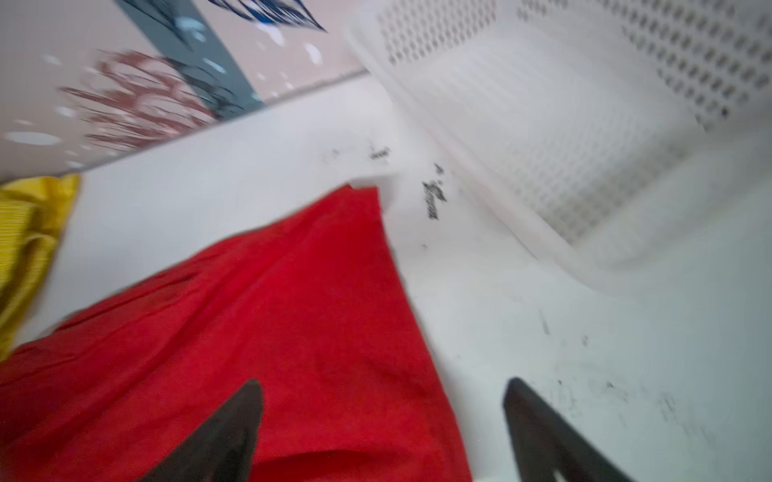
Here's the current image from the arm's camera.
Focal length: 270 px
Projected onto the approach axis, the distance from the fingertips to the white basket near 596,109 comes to 27 cm.
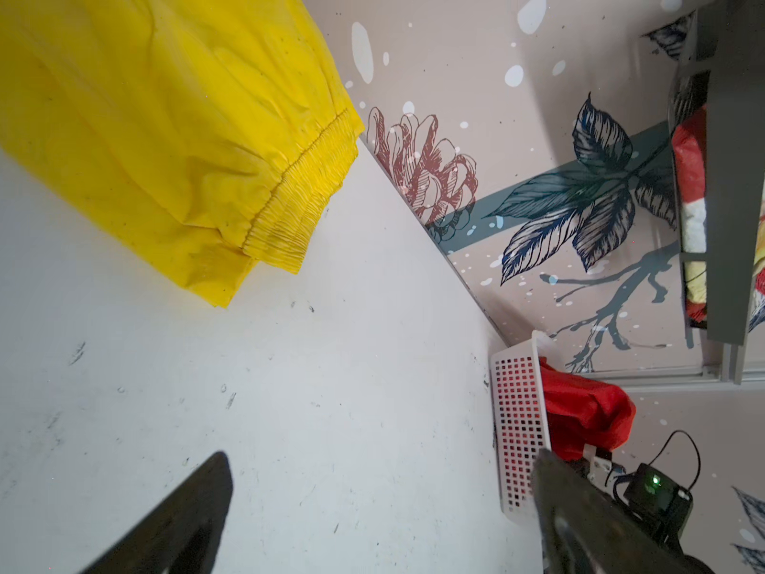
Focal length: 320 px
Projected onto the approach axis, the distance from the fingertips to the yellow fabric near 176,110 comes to 19 cm.
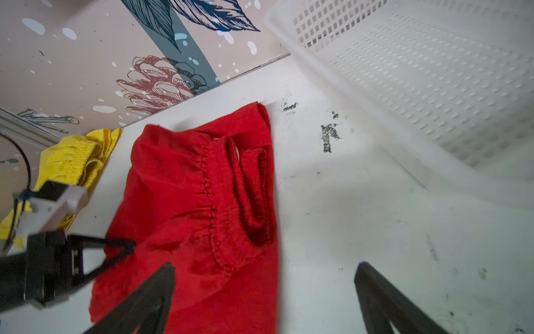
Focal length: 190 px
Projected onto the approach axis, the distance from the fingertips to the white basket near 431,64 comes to 22 cm.
